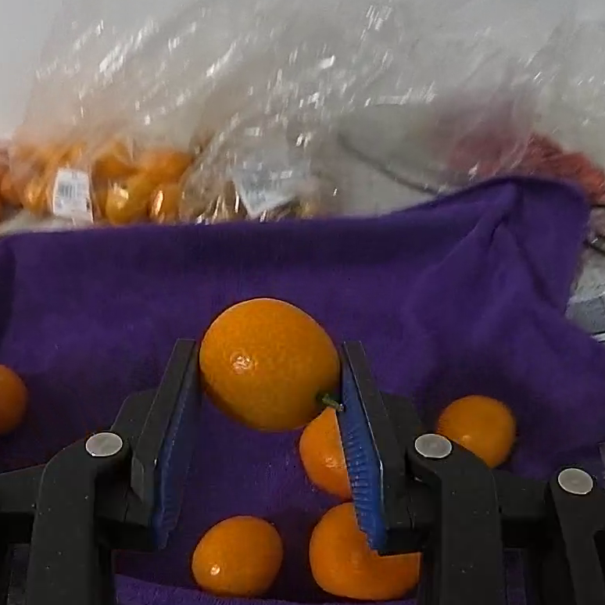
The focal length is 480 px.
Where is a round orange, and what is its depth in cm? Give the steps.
Position in the image: (266, 357)
Edges: (211, 324), (321, 403)
Size in pixels = sqrt((321 - 211)^2 + (403 - 324)^2) = 135 px
Real size: about 3.1 cm
Distance = focal length * real size / size in pixels = 480 * 3.1 / 135 = 11.0 cm
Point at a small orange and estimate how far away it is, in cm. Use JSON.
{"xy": [235, 559], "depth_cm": 14.0}
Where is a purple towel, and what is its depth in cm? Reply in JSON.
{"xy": [452, 291], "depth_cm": 23.4}
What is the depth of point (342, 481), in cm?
16.5
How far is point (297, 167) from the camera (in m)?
0.302
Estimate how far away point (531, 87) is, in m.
0.219
